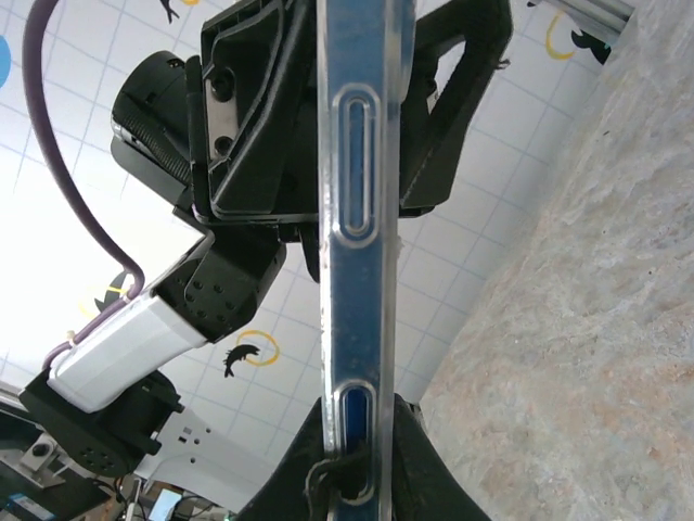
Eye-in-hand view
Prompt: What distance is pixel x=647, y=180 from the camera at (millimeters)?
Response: 418 mm

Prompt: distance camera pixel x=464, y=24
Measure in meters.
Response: 0.116 m

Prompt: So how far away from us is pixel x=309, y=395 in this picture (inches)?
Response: 31.2 in

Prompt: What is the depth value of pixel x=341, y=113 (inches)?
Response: 2.2 in

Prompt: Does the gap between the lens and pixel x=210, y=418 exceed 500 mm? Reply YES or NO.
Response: YES

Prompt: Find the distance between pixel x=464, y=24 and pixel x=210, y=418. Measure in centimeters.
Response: 84.1 cm

